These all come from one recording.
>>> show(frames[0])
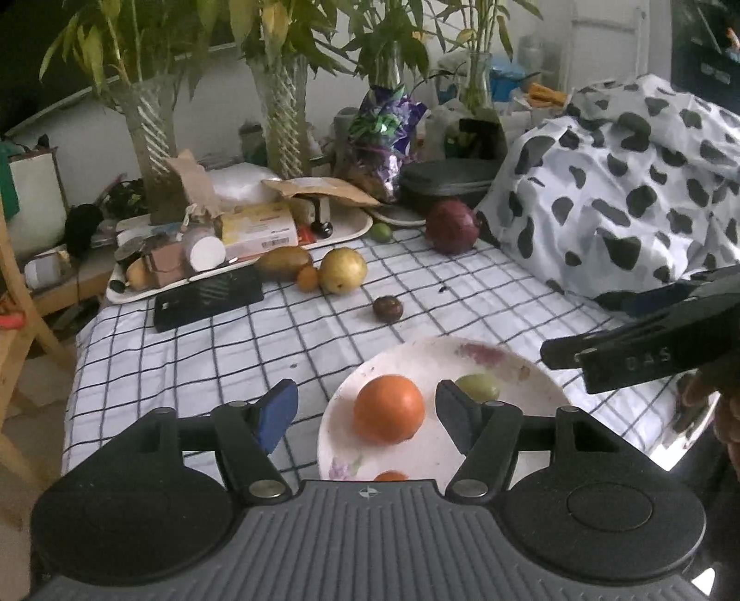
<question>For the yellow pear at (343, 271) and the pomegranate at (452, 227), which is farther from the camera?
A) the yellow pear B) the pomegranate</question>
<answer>B) the pomegranate</answer>
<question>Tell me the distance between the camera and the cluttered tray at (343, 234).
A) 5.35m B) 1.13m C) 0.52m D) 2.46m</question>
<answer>C) 0.52m</answer>
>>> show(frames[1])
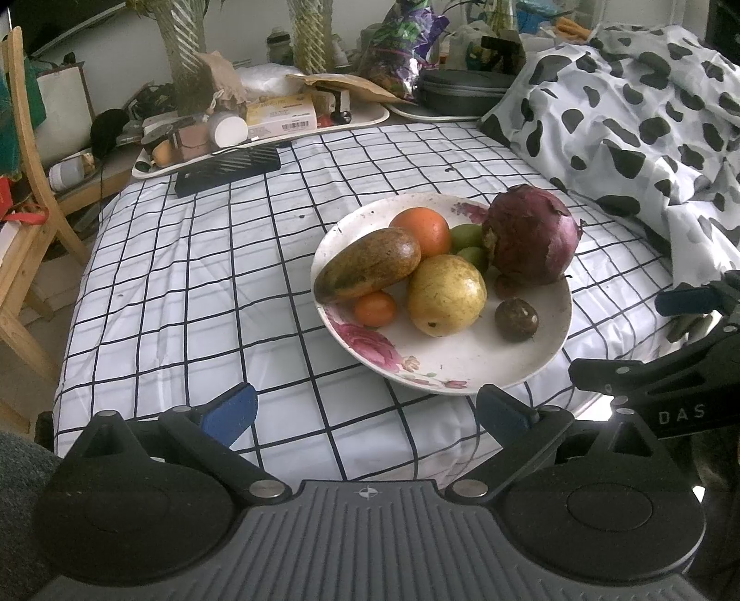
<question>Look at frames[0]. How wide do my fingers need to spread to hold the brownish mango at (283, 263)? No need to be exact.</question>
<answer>0.04m.</answer>
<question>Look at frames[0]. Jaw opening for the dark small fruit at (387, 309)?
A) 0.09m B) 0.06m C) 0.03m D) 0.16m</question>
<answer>C) 0.03m</answer>
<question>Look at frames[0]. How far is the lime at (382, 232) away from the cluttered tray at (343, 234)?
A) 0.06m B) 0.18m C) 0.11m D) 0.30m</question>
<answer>A) 0.06m</answer>
